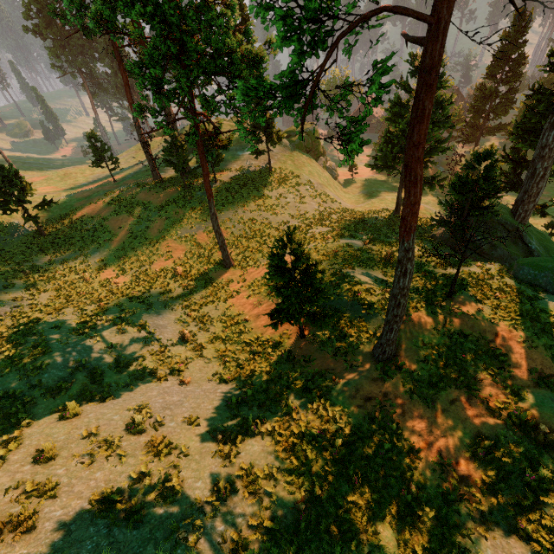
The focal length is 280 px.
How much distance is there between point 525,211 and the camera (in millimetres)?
23766

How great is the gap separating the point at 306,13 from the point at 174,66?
544 inches

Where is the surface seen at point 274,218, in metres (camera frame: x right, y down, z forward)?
(-0.23, -6.08, 28.83)

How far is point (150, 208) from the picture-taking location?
29.0m

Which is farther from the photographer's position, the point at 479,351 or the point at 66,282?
the point at 66,282

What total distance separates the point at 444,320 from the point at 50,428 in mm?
15686

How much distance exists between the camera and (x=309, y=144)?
42.7 m

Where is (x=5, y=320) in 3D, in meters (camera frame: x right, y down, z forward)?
(-15.45, 2.49, 15.77)

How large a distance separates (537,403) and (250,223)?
23661 millimetres

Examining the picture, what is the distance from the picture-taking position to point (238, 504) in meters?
7.29

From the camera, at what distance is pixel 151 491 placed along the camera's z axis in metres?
7.29

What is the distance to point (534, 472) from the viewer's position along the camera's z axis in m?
7.95

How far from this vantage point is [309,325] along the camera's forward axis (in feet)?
47.8

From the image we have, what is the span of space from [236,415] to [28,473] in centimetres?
592

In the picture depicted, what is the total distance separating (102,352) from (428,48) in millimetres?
16528

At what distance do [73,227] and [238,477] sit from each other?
31.5m

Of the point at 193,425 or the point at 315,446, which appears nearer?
the point at 315,446

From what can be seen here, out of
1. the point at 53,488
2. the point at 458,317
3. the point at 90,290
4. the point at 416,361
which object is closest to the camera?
the point at 53,488

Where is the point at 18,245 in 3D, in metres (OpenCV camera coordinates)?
(-24.75, -3.03, 26.53)

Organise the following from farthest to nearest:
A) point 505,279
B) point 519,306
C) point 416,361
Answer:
point 505,279 → point 519,306 → point 416,361

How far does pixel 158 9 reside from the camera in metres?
11.0

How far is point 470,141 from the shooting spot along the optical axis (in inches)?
2067
